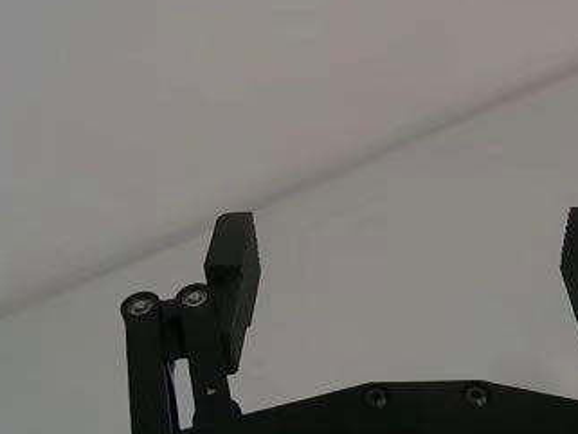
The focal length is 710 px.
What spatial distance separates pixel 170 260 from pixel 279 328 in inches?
4.42

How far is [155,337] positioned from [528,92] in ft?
1.46

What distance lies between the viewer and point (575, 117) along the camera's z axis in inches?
18.99

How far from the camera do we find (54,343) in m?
0.45

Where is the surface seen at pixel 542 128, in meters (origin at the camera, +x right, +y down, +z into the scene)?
(0.180, -0.062, 0.483)

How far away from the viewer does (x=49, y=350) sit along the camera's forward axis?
1.459 ft

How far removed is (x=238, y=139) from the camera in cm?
46.9

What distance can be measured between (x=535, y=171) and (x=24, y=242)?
32.4 centimetres

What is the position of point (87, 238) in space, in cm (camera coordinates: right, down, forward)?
(-12.6, 1.2, 47.3)

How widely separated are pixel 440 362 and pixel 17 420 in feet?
0.74

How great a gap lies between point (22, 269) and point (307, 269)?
0.18 m

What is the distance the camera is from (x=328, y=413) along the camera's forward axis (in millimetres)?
117

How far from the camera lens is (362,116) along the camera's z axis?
19.26 inches

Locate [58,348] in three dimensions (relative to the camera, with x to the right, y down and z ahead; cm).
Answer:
(-13.3, 7.6, 44.4)

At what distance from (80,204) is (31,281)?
62 mm

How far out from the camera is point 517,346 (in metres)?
0.35

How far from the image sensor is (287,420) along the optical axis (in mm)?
118

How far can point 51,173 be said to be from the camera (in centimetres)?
44.1
